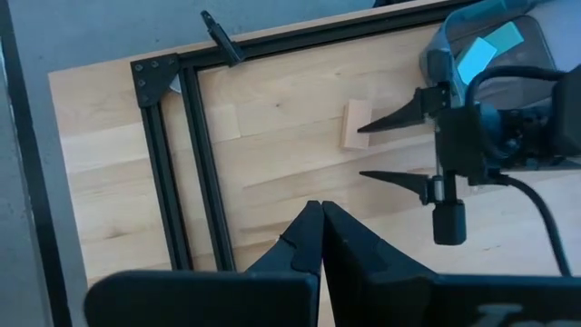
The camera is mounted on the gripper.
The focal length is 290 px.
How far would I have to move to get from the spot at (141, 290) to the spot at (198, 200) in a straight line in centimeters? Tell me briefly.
Roughly 36.9 centimeters.

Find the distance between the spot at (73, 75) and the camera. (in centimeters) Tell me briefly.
Somewhere near 39.3 centimeters.

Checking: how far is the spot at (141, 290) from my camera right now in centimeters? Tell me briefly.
Its depth is about 3.5 centimeters.

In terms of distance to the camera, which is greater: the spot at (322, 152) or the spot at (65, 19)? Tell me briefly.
My answer is the spot at (65, 19).

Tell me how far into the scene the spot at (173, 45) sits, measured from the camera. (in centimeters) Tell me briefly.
Close to 121.6 centimeters.

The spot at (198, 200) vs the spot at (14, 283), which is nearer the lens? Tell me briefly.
The spot at (198, 200) sits closer.

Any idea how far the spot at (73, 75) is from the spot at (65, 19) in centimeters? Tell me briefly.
Approximately 116.6 centimeters.

